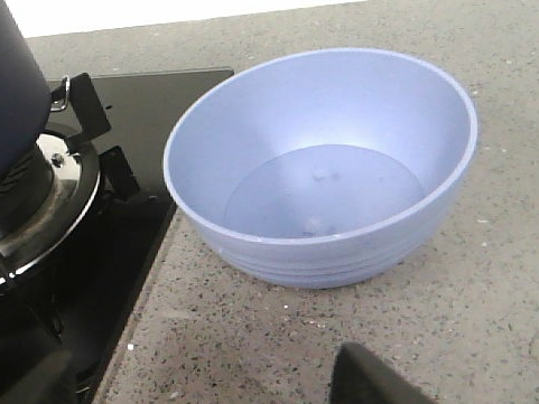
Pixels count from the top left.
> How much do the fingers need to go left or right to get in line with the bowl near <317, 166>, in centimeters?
Around 6.9 cm right.
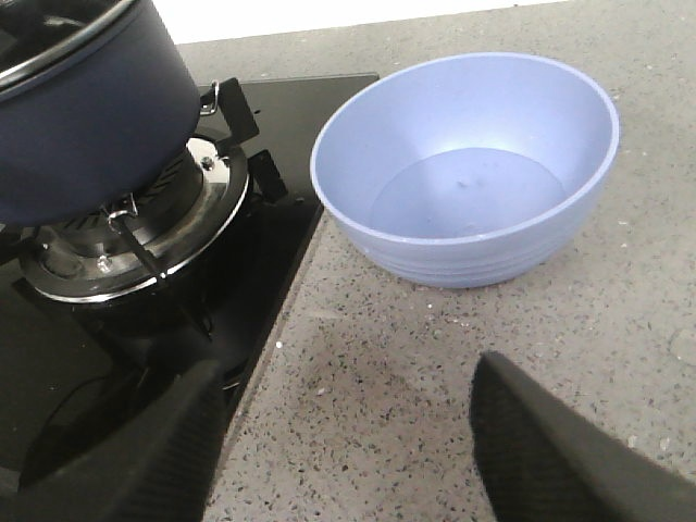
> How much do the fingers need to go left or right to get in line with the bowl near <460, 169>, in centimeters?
Around 6.9 cm right.
